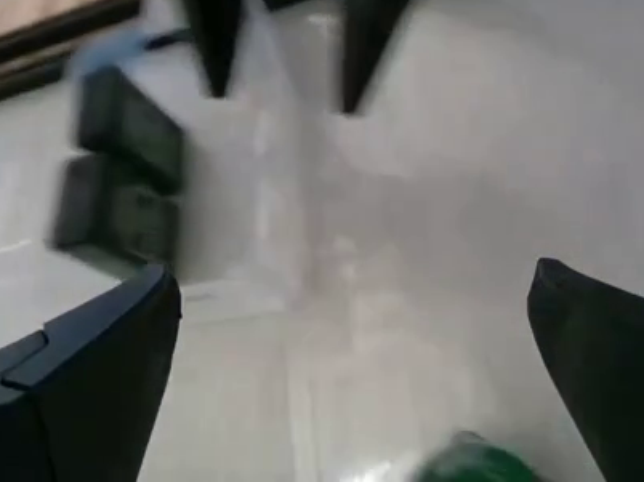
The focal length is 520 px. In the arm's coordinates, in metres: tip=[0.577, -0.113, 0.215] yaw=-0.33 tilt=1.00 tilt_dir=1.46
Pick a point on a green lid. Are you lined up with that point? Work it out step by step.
Green lid: at (478, 457)
Where the gripper would land if it went straight down: (449, 442)
Error right in the image ~ 0.013 m
Error up in the image ~ -0.011 m
Image right, in the arm's axes = (cos(yaw), sin(yaw)) = (cos(-0.33), sin(-0.33)) = (0.946, -0.324)
Image up, in the arm's axes = (-sin(yaw), cos(yaw)) = (0.324, 0.946)
Move = error right * image right + error up * image up = 0.013 * (0.946, -0.324) + (-0.011) * (0.324, 0.946) = (0.009, -0.015) m
Goal = tip + move = (0.577, -0.113) + (0.009, -0.015) = (0.586, -0.128) m
Distance to move = sqrt(0.009**2 + (-0.015)**2) = 0.017 m
Lined up (within 0.02 m)? 0.017 < 0.02, so yes
